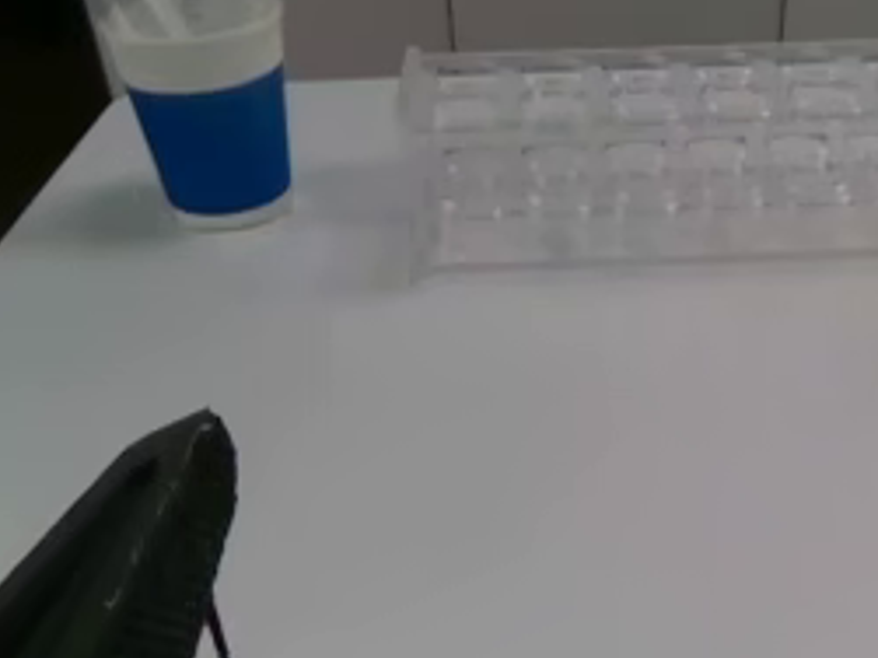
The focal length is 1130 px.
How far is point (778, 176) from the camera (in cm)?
47.4
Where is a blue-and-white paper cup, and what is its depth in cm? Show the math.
Pixel: (201, 78)
Edge pixels: (138, 111), (284, 104)
Size in the image = √((284 - 138)² + (111 - 104)²) = 146 px
Physical size ≈ 6.3 cm
Distance from the camera = focal length × physical size / size in the image = 1130 × 6.3 / 146 = 48.8 cm
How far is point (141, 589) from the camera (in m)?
0.096
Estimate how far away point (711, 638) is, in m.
0.327
